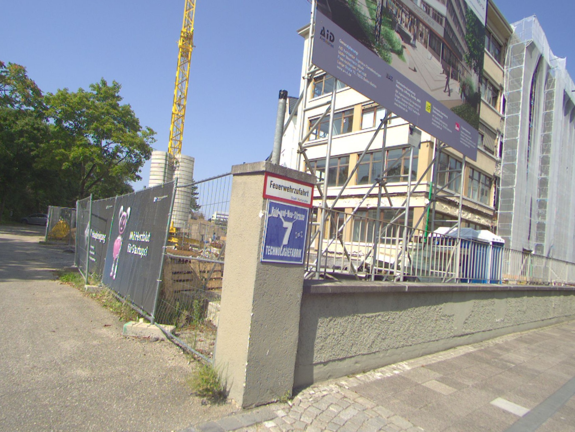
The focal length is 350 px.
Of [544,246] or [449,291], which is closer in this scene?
[449,291]

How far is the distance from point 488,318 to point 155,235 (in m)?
5.99

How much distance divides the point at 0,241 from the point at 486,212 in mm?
33805

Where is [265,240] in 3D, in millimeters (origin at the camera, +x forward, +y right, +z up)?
(2892, -182, -191)

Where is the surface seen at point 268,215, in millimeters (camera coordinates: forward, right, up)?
(2910, -155, 1)

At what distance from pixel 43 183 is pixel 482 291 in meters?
41.3

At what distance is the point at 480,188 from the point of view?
97.6 ft

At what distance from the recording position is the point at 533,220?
111 ft

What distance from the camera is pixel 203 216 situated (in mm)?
59587

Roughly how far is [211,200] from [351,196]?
2509 cm

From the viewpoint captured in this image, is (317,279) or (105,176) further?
(105,176)

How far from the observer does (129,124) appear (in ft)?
95.5

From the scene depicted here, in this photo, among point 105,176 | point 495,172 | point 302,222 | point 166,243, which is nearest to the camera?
point 302,222

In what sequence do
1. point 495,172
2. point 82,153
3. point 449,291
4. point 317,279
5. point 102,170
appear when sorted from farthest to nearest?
1. point 495,172
2. point 102,170
3. point 82,153
4. point 449,291
5. point 317,279

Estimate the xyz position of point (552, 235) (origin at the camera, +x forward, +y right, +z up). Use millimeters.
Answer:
(35327, 25665, -1842)

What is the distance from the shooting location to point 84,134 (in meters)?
25.1

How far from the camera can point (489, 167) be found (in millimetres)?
30479

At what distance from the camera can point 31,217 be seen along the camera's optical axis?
1788 inches

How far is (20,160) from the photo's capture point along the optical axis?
1259 inches

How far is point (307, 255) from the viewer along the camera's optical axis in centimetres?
324

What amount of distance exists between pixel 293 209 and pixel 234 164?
0.67 meters

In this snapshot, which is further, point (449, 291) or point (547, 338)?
point (547, 338)

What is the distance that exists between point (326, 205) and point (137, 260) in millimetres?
3162
